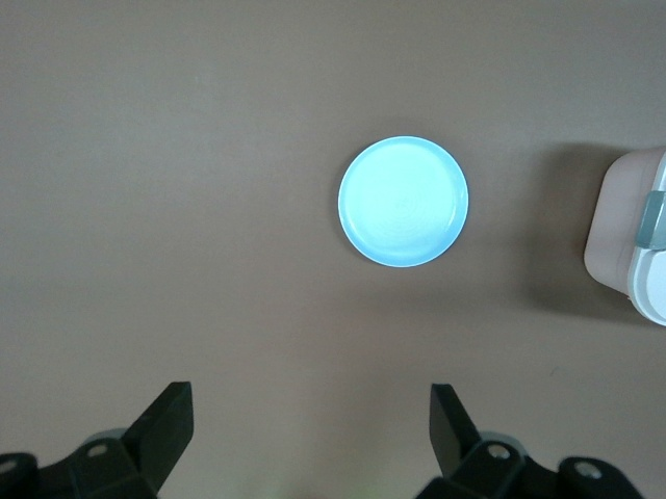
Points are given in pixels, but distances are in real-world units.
(1) Give me the direct distance from pixel (72,197) to pixel (475,320).
Solution: 24.7 inches
(2) What's the range from the camera to pixel (475,320)?
Solution: 24.5 inches
(3) Estimate the distance between the camera and pixel (374,155).
Solution: 22.4 inches
(4) Could you estimate how far pixel (19,362) is from the camera?
Solution: 24.4 inches
(5) At what distance from the camera does pixel (327,66) appear?
Solution: 21.9 inches
(6) I'd like the distance from the camera to pixel (72,197).
Solution: 22.8 inches
